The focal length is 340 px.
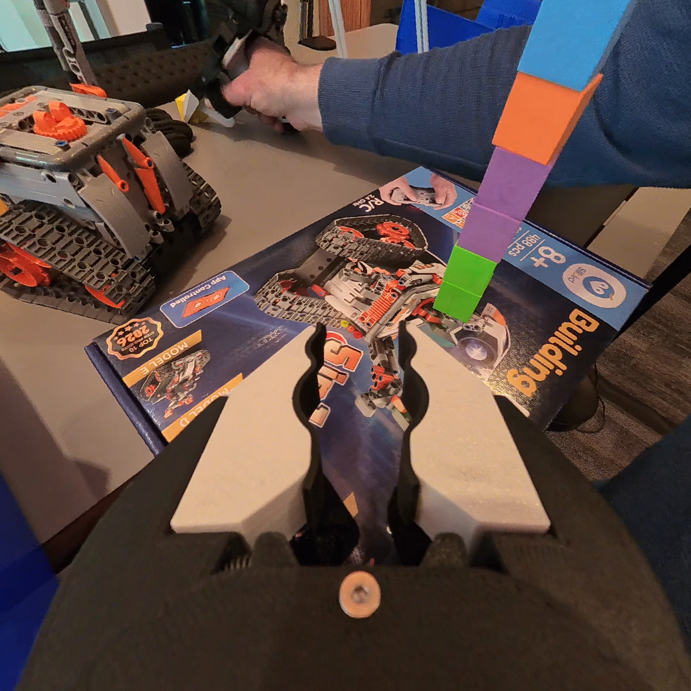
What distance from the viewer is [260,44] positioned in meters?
0.41

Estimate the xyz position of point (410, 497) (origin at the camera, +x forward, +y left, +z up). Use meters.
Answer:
(0.070, -0.014, -0.033)

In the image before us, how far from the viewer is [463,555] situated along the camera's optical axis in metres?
0.05

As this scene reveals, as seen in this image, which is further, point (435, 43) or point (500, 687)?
point (435, 43)

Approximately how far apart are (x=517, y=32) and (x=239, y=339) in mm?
334

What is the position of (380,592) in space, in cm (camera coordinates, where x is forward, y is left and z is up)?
(4.8, -0.5, -3.7)

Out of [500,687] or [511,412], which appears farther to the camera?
[511,412]

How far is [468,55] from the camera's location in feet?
0.98

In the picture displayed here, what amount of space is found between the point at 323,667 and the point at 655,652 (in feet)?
0.15

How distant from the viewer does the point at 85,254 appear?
0.26 metres

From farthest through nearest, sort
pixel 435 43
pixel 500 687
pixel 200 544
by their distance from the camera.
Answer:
1. pixel 435 43
2. pixel 200 544
3. pixel 500 687

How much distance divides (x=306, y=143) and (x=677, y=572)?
55.2 cm

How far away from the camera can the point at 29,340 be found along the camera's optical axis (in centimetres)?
27.9

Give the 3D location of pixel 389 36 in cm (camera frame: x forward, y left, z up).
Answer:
(78.9, -10.4, 69.1)

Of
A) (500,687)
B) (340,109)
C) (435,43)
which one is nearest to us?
(500,687)

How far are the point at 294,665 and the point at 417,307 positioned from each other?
0.663ft

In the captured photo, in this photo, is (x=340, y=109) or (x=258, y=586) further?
(x=340, y=109)

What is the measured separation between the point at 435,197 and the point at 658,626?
1.019 feet

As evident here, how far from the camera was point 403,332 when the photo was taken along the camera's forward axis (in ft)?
0.41

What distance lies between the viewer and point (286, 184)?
0.42 m

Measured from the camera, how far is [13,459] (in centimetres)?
22.2

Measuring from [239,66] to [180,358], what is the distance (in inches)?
15.53

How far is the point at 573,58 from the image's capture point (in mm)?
114
